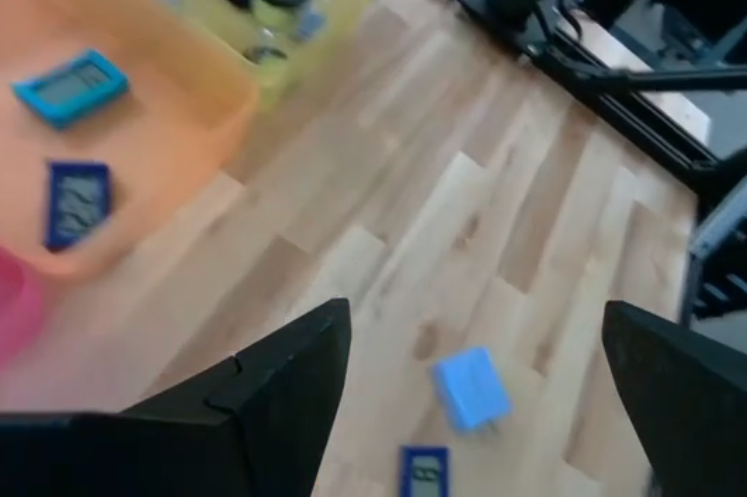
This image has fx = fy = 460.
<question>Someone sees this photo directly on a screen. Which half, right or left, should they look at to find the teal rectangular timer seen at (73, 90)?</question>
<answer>left</answer>
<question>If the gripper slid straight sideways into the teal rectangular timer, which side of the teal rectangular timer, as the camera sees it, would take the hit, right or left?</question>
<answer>right</answer>
